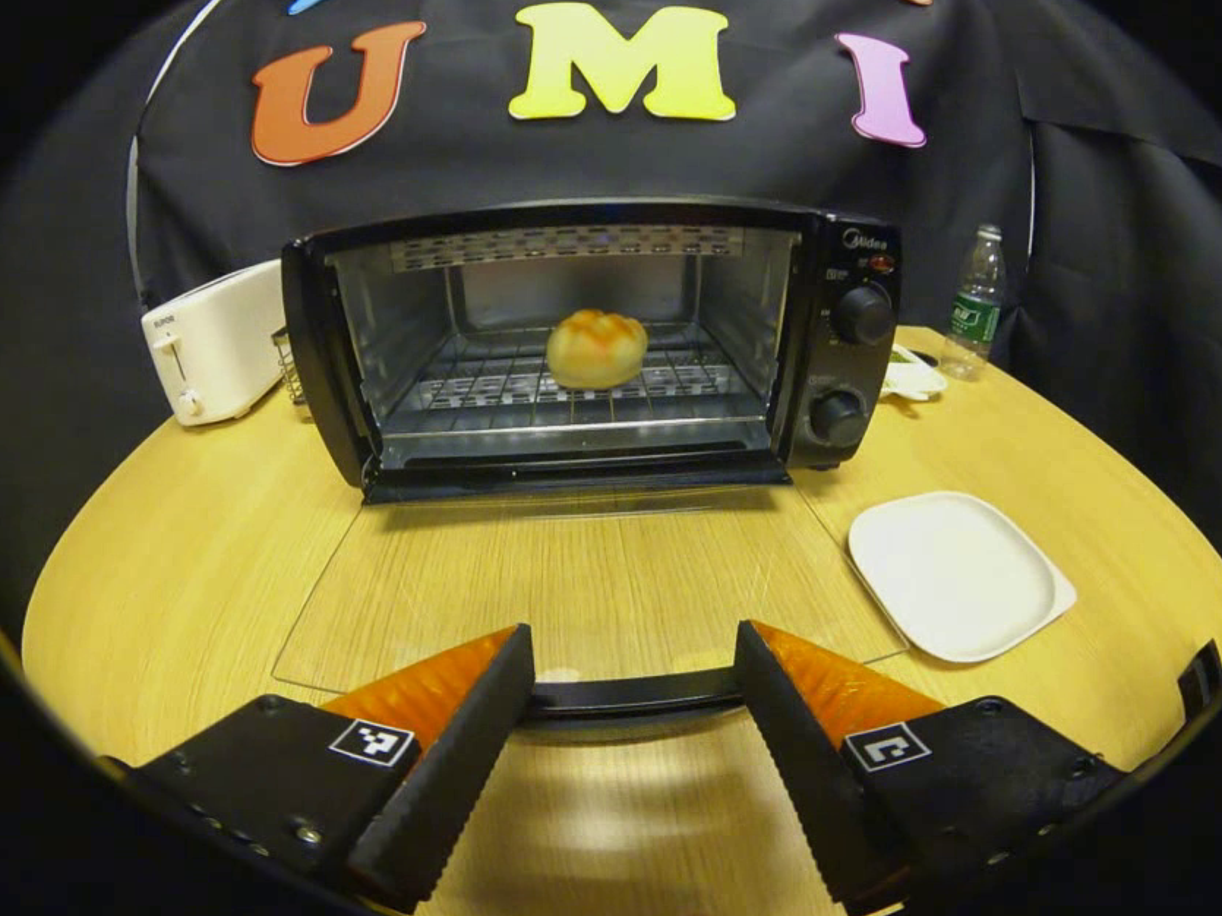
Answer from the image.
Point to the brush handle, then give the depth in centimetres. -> not in this picture
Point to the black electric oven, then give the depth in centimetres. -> (x=858, y=324), 22 cm
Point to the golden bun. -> (x=596, y=347)
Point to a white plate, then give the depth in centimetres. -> (x=957, y=575), 21 cm
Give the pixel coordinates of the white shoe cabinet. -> white shoe cabinet not visible
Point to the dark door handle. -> (x=631, y=697)
